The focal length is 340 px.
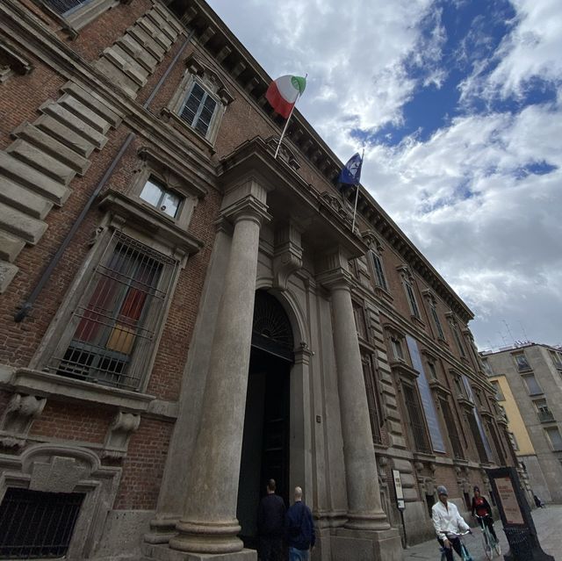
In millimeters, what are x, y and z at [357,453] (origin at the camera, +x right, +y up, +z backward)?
(1801, -4054, -7863)

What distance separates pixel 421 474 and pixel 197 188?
12.0m

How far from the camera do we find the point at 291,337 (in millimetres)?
9578

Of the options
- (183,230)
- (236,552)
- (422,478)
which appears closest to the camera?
(236,552)

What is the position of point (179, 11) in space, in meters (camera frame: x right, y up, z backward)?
(-3.31, 8.76, -10.94)

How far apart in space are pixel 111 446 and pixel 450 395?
55.0ft

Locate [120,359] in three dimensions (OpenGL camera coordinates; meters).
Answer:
(-2.69, -1.33, -5.62)

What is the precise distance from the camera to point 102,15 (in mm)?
8586

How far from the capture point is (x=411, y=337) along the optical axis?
650 inches

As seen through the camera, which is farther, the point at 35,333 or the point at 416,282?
the point at 416,282

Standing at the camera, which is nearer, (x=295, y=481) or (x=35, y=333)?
(x=35, y=333)

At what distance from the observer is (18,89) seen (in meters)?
6.09

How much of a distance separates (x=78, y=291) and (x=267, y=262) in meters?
4.98

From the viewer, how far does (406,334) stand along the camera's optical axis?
1598 centimetres

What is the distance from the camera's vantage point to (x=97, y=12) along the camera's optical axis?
8.45 meters

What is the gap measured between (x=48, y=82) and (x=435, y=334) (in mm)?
20780

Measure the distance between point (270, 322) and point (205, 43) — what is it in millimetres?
9869

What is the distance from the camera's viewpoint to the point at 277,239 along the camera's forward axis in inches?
384

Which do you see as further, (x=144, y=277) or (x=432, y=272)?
(x=432, y=272)

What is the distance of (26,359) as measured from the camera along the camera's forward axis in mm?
4586

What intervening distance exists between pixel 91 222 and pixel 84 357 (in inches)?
94.5

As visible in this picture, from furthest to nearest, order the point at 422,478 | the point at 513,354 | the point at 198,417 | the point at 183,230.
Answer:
the point at 513,354 → the point at 422,478 → the point at 183,230 → the point at 198,417

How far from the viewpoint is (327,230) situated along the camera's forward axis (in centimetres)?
1037
